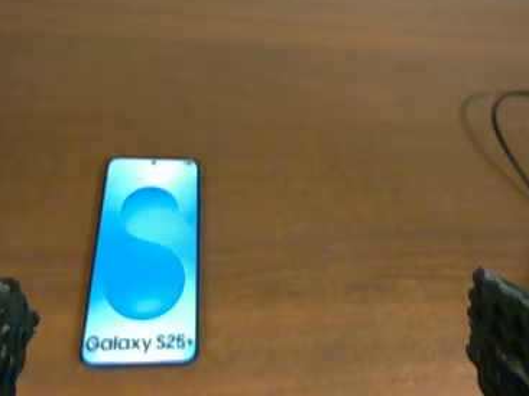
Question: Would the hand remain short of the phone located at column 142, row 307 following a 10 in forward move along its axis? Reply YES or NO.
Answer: NO.

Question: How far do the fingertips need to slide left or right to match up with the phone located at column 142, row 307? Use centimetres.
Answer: Left: 7.5 cm.

